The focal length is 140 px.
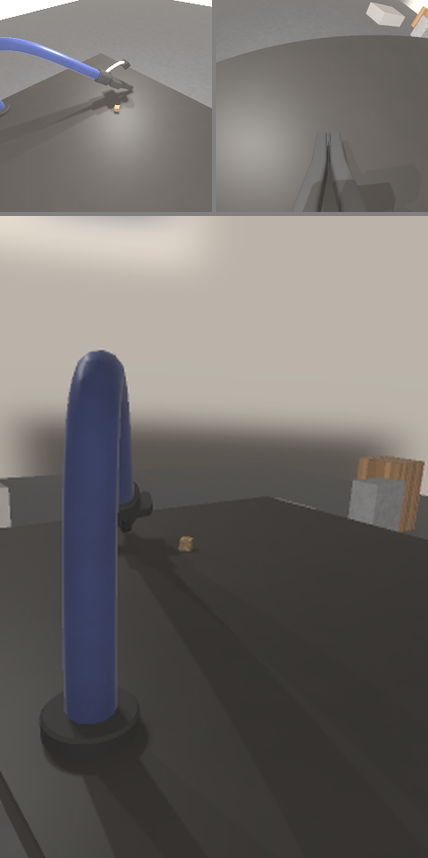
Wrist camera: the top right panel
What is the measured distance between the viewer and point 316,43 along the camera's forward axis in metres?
0.201

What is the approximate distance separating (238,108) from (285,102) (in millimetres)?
55

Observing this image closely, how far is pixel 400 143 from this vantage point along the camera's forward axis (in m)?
0.145

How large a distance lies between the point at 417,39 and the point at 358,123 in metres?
0.354

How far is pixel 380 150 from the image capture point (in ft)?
0.454

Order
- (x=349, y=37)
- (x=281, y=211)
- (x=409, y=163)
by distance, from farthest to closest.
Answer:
(x=349, y=37) → (x=409, y=163) → (x=281, y=211)

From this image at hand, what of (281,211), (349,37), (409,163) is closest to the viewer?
(281,211)

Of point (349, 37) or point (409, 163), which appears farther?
point (349, 37)

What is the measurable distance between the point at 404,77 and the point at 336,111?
0.478ft

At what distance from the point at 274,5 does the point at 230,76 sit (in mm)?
1996

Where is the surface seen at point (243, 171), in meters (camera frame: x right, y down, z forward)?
(-0.077, 0.064, 0.107)

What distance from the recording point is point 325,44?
20.3 centimetres

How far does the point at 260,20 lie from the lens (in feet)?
4.138

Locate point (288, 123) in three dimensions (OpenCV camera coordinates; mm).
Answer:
(-35, 18, 138)

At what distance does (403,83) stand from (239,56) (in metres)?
0.262

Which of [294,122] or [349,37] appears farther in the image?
[349,37]

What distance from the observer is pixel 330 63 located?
0.608 feet

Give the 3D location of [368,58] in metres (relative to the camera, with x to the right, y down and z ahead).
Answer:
(0.076, -0.077, 0.205)

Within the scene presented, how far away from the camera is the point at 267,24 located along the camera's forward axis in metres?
1.236

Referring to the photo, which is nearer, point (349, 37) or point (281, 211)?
point (281, 211)

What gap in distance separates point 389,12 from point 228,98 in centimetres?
218.2

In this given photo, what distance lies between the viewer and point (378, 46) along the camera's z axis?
0.228 metres

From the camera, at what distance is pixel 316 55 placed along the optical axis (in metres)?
0.189
